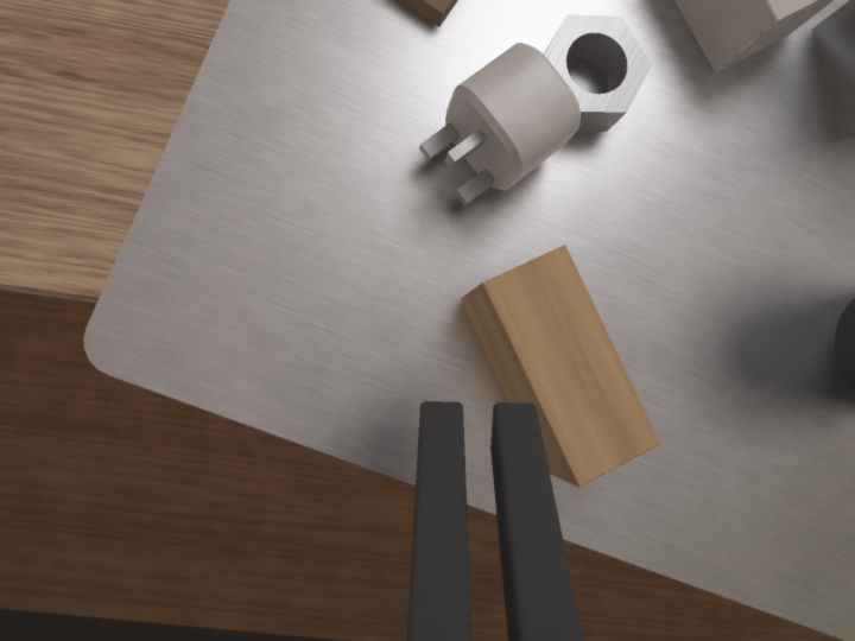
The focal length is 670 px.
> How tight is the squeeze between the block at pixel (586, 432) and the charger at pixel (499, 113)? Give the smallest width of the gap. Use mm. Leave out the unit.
30
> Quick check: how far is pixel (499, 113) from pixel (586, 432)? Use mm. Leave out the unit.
111
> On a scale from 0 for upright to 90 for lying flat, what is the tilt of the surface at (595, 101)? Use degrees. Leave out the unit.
90
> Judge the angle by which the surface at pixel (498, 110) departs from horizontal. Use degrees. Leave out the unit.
1
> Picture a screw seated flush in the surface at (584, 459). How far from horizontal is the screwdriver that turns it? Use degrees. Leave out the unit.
90
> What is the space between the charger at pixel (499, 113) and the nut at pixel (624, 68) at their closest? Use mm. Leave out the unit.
6
